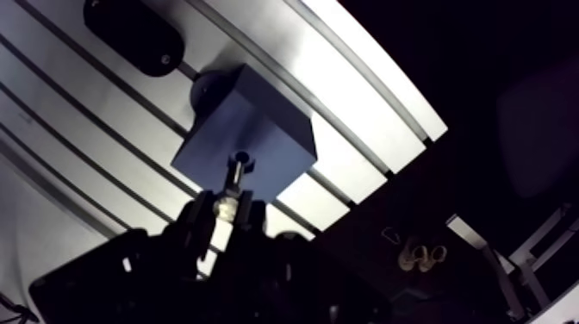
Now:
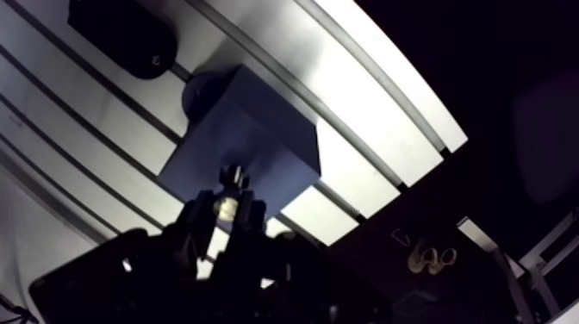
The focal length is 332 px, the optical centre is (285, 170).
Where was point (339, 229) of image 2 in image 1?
[331, 214]
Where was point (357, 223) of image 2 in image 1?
[348, 209]
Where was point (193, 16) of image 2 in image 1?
[198, 19]
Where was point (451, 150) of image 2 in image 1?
[433, 139]
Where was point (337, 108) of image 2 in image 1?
[328, 102]
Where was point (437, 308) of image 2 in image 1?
[428, 305]
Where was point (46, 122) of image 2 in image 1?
[57, 119]
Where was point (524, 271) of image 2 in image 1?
[514, 268]
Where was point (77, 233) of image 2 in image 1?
[84, 226]
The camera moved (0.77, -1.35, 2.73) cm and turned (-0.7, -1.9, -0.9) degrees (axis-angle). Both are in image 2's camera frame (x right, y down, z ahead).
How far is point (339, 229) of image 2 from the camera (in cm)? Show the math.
Same point in image 1: (331, 214)
Lens distortion: small
Without the rotation = (331, 214) rotated by (0.7, 1.9, 0.9) degrees = (342, 211)
Parallax in y = 211 - 229 = -18 px
Pixels from centre = 211 - 170 = 41 px
Depth = (focal length * move down - pixels from centre * move ahead) / parallax = (332 * (-1.35) - 41 * 2.73) / (-18) = (-448.2 - 111.93) / (-18) = -560.13 / (-18) = 31.1 cm
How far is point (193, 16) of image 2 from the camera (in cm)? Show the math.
Same point in image 1: (198, 19)
Lens distortion: too large to triangulate
Estimated depth ~ 21.1 cm
